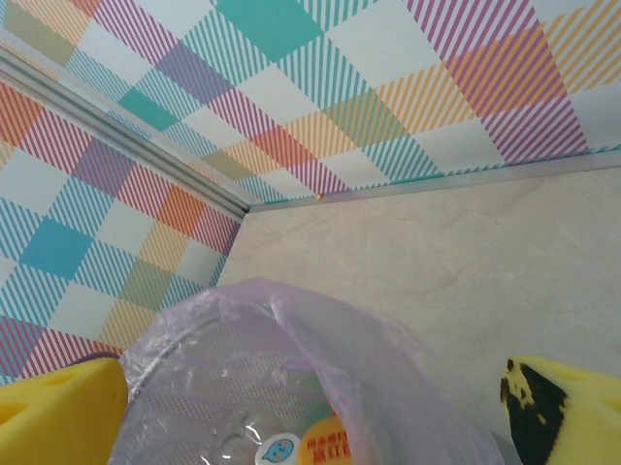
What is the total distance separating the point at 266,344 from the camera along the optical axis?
0.844 ft

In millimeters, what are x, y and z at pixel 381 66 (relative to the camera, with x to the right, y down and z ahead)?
(82, -181, 409)

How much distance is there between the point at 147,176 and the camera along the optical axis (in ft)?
2.597

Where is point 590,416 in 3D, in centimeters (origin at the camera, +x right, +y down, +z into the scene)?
(4.9, 3.1, 6.5)

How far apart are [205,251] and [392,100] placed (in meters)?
0.576

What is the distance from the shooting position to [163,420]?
0.917 feet

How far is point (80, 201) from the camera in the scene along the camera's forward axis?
2.312ft

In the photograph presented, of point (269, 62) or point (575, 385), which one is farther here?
point (269, 62)

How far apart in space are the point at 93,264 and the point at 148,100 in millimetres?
327

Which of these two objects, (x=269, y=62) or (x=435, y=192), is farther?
(x=435, y=192)

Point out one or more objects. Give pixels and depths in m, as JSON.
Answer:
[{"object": "lilac bag", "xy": [291, 378], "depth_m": 0.284}]

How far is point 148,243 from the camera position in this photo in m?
0.789

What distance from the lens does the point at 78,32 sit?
1.708ft

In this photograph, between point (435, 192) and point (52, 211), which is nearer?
point (435, 192)

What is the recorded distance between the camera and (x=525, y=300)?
1.253 feet

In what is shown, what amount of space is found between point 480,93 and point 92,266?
69.9cm

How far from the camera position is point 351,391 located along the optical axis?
0.429 feet

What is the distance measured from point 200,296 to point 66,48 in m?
0.553
